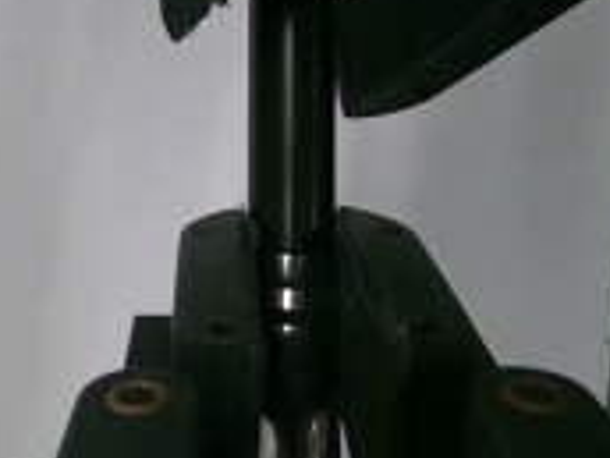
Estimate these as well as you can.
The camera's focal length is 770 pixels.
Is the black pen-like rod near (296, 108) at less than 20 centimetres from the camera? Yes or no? Yes.
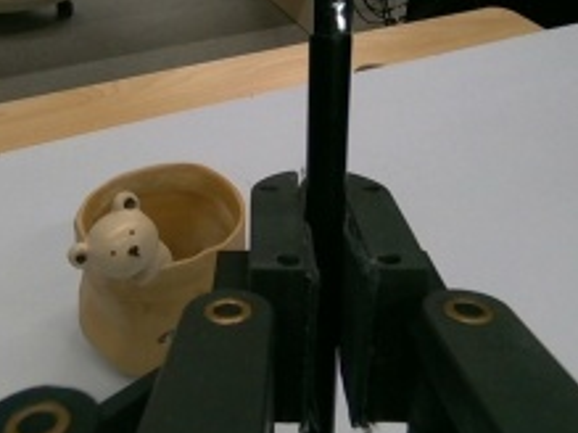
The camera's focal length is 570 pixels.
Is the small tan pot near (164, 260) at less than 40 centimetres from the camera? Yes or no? Yes.
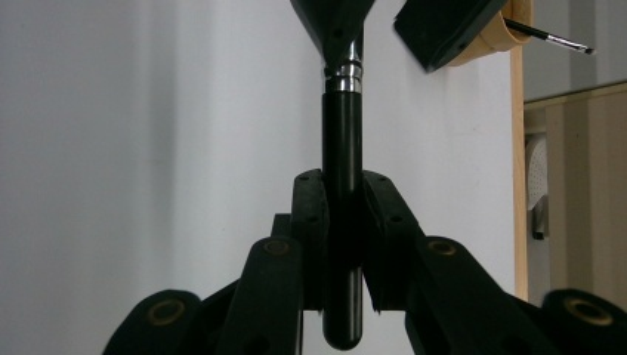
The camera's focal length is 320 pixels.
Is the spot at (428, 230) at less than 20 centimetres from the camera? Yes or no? No.
